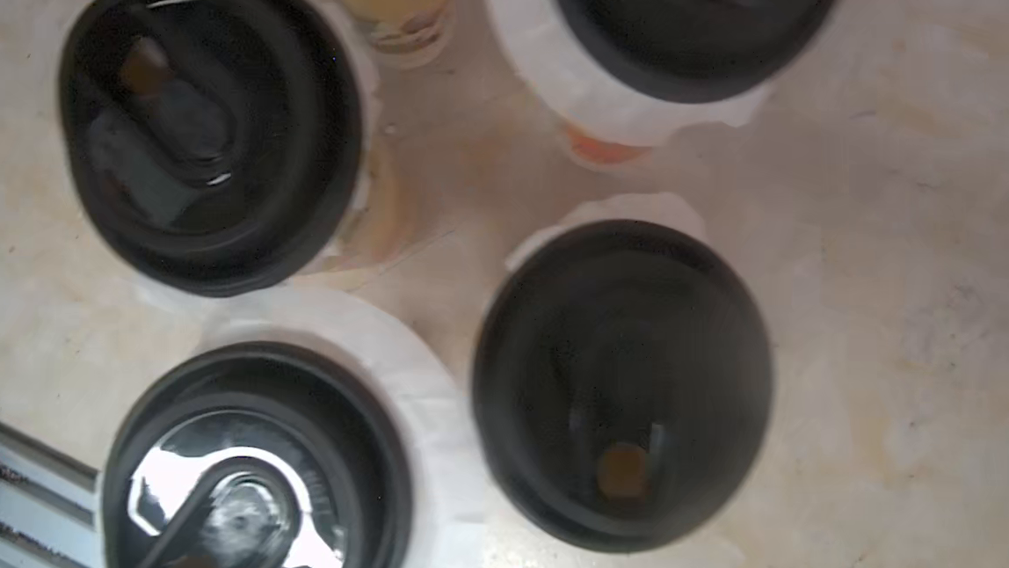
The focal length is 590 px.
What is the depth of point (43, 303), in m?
0.355
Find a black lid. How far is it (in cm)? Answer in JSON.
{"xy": [620, 372], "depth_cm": 16.4}
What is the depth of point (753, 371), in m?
0.162
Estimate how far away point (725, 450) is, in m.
0.162
